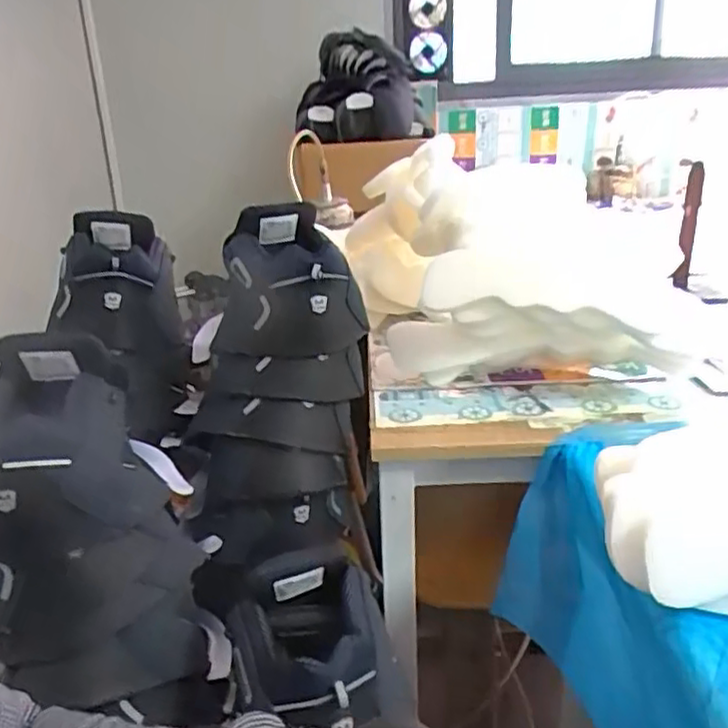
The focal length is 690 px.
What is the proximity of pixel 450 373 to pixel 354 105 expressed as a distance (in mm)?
771

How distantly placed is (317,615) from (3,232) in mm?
1112

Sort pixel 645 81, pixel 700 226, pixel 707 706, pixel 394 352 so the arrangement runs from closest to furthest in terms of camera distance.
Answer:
pixel 707 706 → pixel 394 352 → pixel 700 226 → pixel 645 81

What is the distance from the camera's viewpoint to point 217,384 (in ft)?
2.517

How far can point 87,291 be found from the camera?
75.0 centimetres

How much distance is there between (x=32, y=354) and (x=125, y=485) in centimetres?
14.2

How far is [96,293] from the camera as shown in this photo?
0.748 m

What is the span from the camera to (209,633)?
782 mm

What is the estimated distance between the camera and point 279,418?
0.735 meters

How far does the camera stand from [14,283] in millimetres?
1332

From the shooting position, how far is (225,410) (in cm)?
75.8

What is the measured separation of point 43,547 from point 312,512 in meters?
0.296

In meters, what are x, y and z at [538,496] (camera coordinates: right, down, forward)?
(0.203, 0.154, 0.805)

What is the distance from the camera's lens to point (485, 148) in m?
2.280

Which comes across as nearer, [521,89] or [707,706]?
[707,706]

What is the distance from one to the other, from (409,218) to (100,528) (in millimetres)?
640

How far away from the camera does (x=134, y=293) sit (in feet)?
2.517

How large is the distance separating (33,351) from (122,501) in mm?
152

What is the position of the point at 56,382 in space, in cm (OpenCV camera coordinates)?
(-27.2, 1.6, 61.0)

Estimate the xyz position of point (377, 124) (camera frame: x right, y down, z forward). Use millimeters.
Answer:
(29, -510, 1470)

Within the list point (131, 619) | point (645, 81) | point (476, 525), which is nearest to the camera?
point (131, 619)

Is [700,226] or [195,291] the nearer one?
[700,226]
